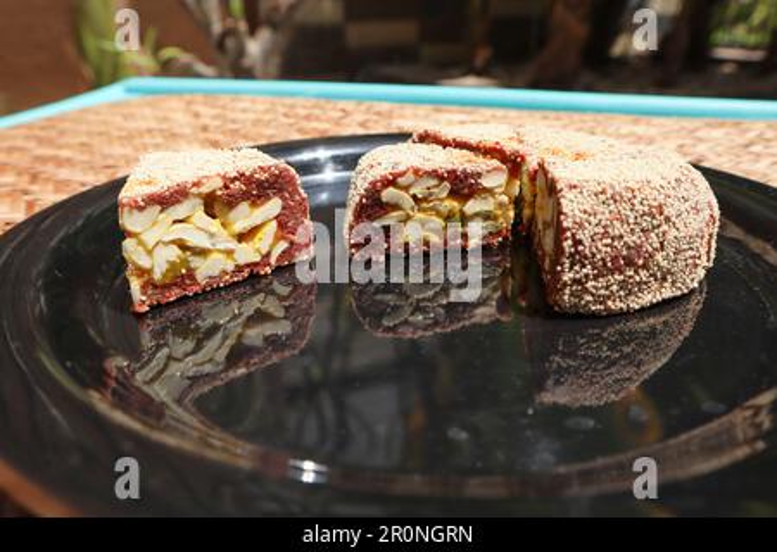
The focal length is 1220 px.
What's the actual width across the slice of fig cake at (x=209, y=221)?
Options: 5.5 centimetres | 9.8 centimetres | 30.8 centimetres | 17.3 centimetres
5.5 centimetres
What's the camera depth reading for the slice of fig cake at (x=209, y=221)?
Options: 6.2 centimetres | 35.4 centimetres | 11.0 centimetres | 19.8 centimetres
35.4 centimetres
